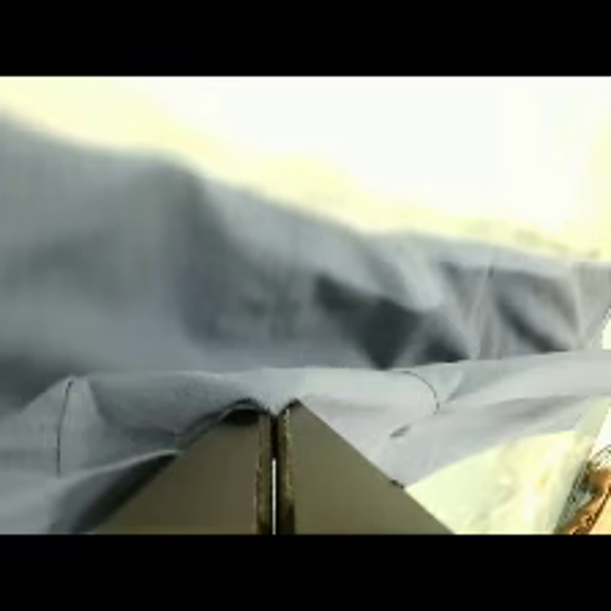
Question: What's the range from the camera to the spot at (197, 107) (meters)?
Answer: 0.211 meters.

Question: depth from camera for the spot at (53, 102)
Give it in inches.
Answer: 7.0 inches.

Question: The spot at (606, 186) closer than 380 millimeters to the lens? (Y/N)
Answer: N.

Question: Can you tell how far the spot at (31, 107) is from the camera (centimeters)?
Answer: 17.5 centimeters.

